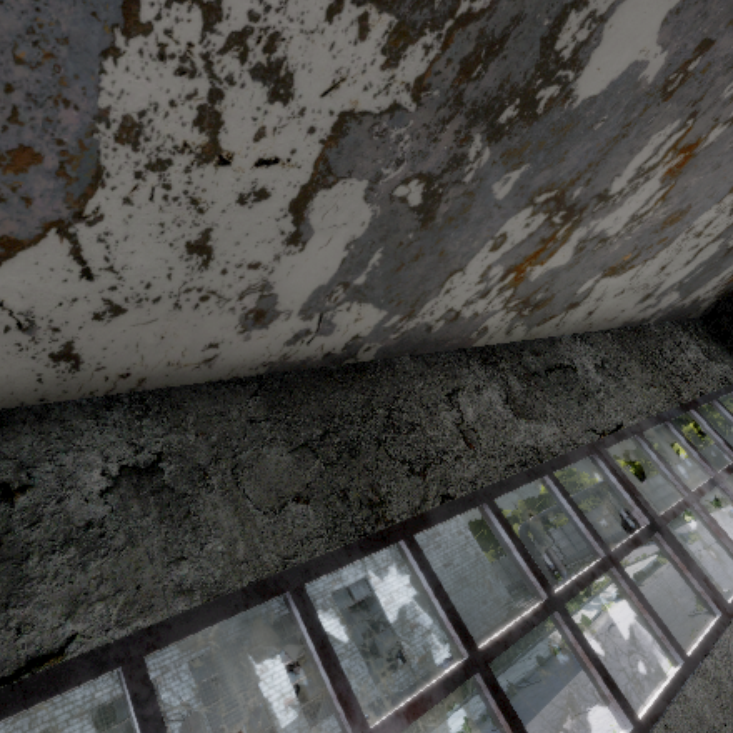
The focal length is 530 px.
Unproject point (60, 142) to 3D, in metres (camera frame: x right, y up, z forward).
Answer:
(-1.44, 1.05, 2.36)

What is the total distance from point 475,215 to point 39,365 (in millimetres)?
3730

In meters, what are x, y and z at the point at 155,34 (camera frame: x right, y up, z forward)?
(-0.92, 1.43, 2.23)

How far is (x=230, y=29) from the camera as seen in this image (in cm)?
240

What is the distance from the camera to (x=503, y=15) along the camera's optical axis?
3.22 metres

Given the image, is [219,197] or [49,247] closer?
[49,247]

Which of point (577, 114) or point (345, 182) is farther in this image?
point (577, 114)

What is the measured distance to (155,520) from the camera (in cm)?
370

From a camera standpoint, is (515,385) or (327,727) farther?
(327,727)

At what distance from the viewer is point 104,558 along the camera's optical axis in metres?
3.35

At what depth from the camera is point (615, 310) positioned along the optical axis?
996 centimetres

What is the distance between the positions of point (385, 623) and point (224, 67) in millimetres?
34317

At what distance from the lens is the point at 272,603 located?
92.1 feet

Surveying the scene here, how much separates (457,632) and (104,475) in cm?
317

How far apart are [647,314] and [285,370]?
8.82 meters

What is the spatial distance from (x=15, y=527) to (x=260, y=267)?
240 cm

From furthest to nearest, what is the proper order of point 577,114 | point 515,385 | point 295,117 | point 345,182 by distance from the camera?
1. point 515,385
2. point 577,114
3. point 345,182
4. point 295,117

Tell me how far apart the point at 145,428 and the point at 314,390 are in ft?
6.00

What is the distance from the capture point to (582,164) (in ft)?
16.7

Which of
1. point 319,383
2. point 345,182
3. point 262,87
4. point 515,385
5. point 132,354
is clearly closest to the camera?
point 262,87

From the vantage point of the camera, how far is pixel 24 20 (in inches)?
75.9

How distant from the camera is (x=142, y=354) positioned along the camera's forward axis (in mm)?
3930

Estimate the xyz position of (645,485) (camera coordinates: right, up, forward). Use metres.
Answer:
(23.23, -10.17, 48.19)
